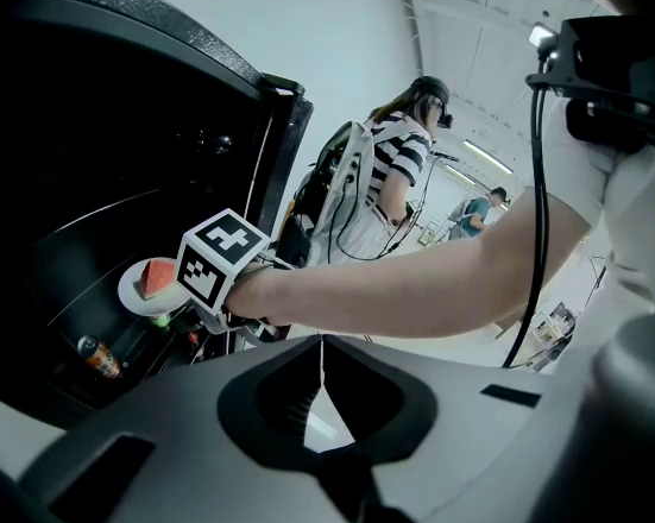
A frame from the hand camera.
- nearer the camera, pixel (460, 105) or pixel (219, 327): pixel (219, 327)
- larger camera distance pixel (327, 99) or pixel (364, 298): pixel (327, 99)
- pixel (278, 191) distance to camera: 30.9 cm
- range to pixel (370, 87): 116.8 cm
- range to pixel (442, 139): 323.7 cm
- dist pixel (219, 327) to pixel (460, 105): 379.3 cm
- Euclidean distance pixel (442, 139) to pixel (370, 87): 335.5 cm
